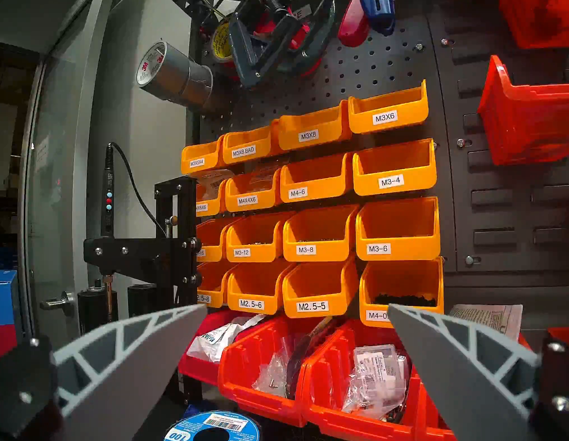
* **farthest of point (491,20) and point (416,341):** point (491,20)
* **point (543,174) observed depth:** 27.7 cm
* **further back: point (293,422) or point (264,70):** point (264,70)
